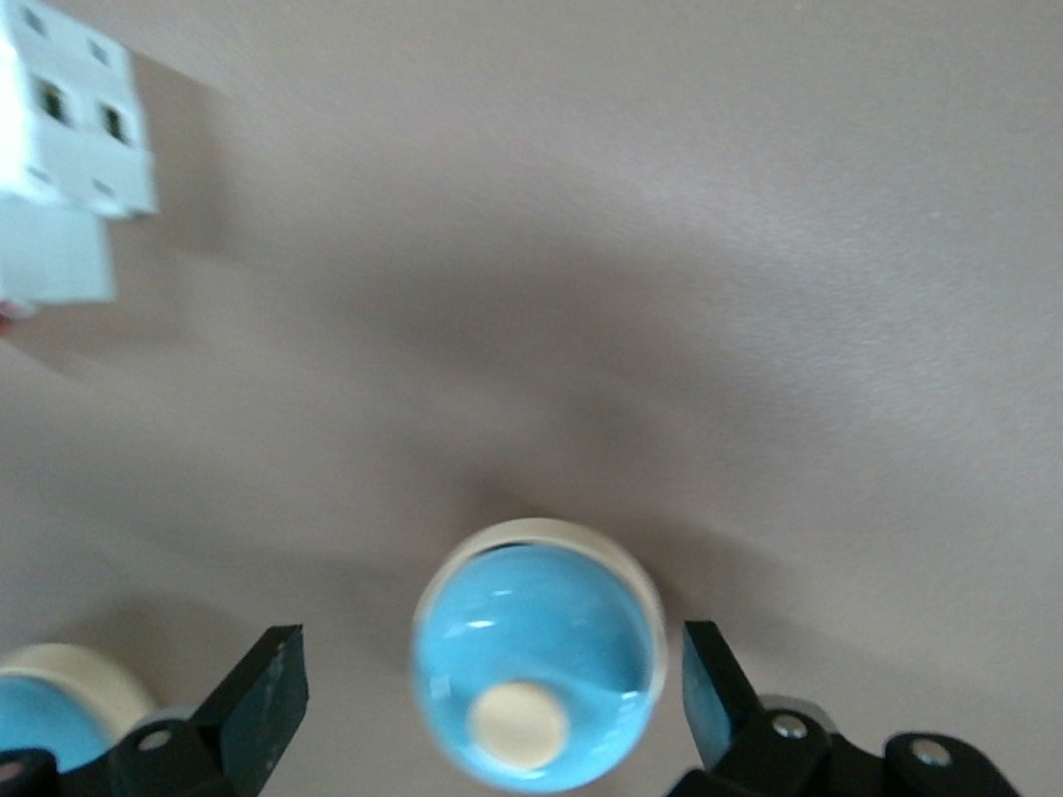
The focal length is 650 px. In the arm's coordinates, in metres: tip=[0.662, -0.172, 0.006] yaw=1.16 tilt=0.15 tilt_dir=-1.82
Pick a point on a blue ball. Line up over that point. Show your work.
Blue ball: at (535, 669)
Where the gripper would land: (493, 634)
Error right in the picture ≈ 0.014 m
Error up in the picture ≈ 0.006 m (as if seen from straight overhead; perspective puts the point's pixel below the landing spot)
Picture right, in the arm's axes = (cos(yaw), sin(yaw)) = (cos(1.16), sin(1.16)) = (0.399, 0.917)
Picture up, in the arm's axes = (-sin(yaw), cos(yaw)) = (-0.917, 0.399)
Move = error right · picture right + error up · picture up = 0.014 · (0.399, 0.917) + 0.006 · (-0.917, 0.399) = (0.000, 0.015) m
New position = tip + move = (0.662, -0.172) + (0.000, 0.015) = (0.662, -0.157) m
Length of the move = √(0.000² + 0.015²) = 0.015 m
Already lined up (within 0.02 m)? 0.015 < 0.02, so yes
